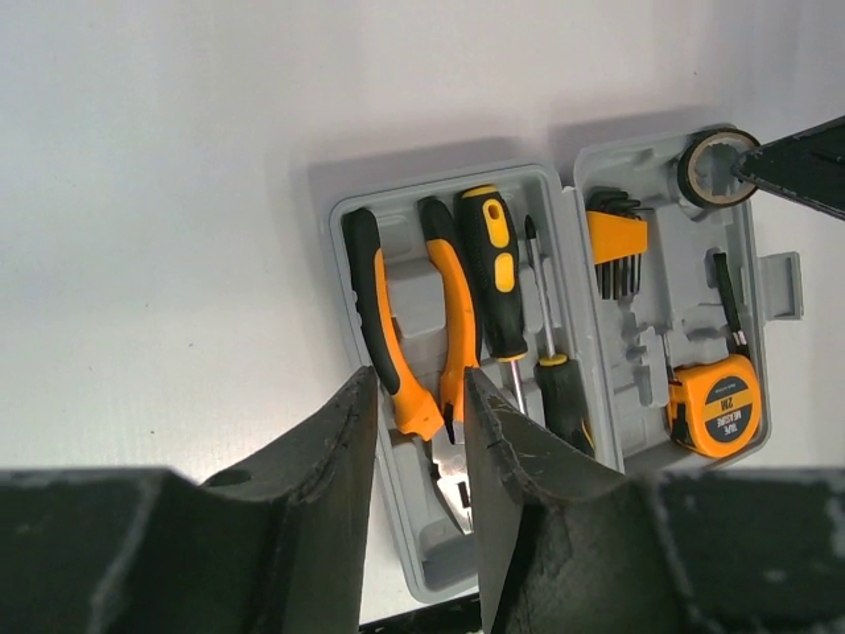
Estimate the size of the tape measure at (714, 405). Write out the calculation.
Physical size ≈ 5.6 cm
Edges: (714, 363), (714, 457)
Size in pixels = 457 − 363 = 94 px
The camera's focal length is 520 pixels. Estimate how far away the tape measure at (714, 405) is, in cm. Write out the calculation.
Depth = focal length × physical size ÷ size in pixels = 520 × 5.6 ÷ 94 = 31.0 cm
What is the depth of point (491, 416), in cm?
10.4
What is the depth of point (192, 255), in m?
0.217
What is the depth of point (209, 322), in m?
0.222
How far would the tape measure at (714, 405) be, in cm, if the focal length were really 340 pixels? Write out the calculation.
Depth = focal length × physical size ÷ size in pixels = 340 × 5.6 ÷ 94 = 20.3 cm
